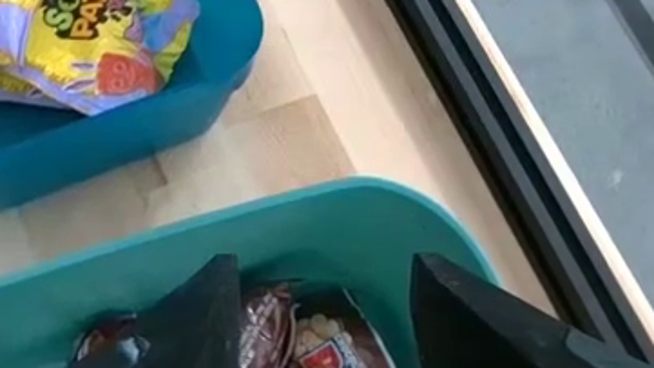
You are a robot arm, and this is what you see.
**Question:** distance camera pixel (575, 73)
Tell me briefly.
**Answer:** Its depth is about 137.8 cm.

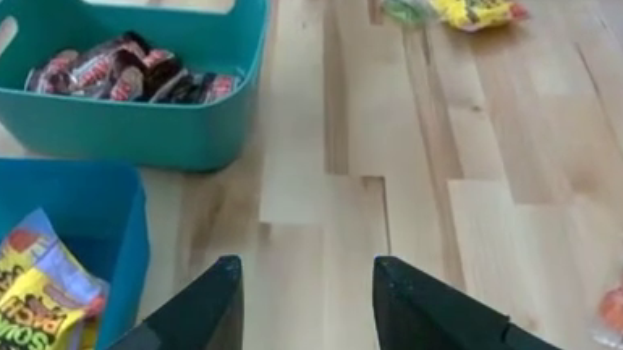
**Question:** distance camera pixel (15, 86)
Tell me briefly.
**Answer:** Its depth is about 38.2 cm.

